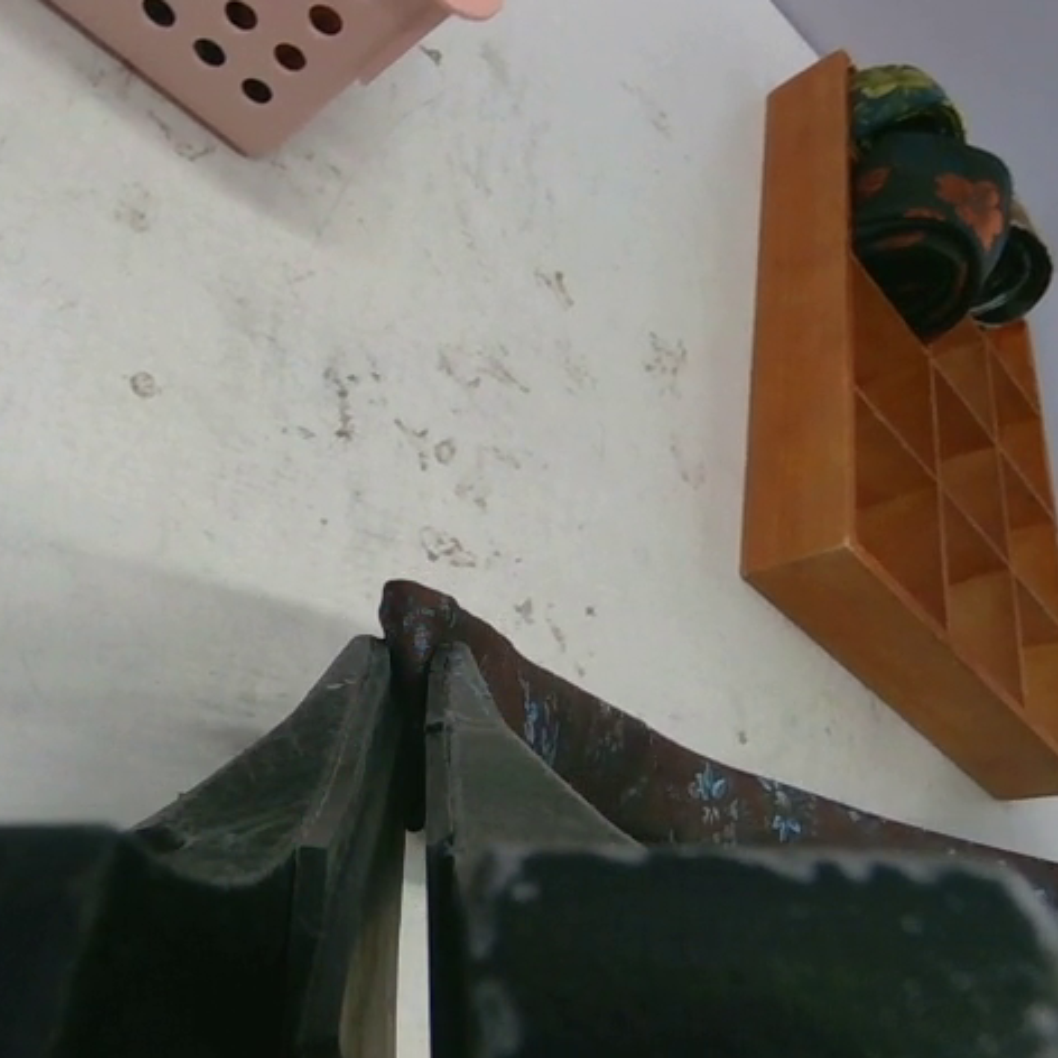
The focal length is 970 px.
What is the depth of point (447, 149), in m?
0.345
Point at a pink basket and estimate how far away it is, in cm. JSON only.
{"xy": [252, 61], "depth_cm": 24.6}
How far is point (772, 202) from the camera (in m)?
0.524
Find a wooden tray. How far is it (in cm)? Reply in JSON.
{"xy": [897, 483], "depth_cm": 46.5}
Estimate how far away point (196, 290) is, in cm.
25.4
